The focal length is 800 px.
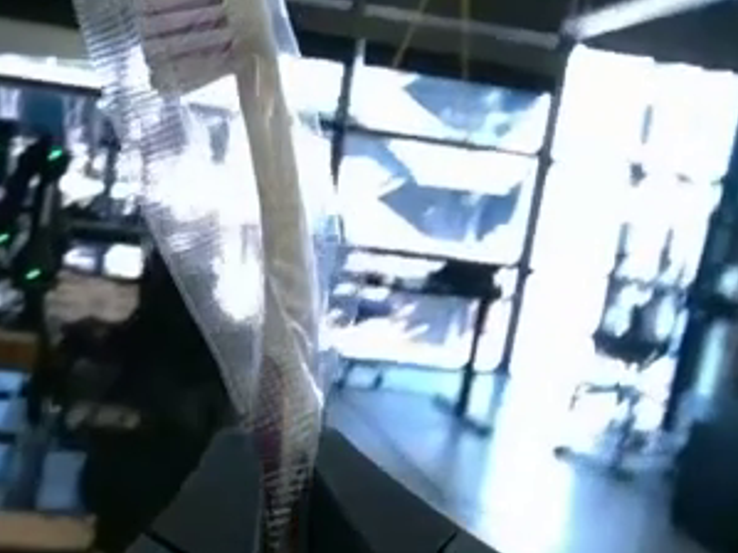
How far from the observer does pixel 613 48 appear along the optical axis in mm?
4761

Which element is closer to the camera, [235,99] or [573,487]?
[235,99]

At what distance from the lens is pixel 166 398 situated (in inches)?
20.45

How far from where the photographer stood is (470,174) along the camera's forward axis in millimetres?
4676

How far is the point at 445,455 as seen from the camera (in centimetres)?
383.7

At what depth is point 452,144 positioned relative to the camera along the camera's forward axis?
4.661 m

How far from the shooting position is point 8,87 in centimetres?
347.0

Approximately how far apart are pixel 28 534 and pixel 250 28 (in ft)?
2.414

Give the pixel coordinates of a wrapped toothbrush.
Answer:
(225, 193)

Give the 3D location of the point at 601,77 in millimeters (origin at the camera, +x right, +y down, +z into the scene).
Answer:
(1208, -1056, 4706)

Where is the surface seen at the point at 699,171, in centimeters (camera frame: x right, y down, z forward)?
(172.9, -54.9, 475.2)

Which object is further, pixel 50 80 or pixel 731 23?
pixel 731 23

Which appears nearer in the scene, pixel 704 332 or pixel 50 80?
pixel 50 80

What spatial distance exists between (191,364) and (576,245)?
4.386 m

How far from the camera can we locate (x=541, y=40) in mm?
4730

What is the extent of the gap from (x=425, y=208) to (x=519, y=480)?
1635 millimetres

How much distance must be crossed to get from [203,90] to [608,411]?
4.496 m

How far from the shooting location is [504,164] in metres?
4.701
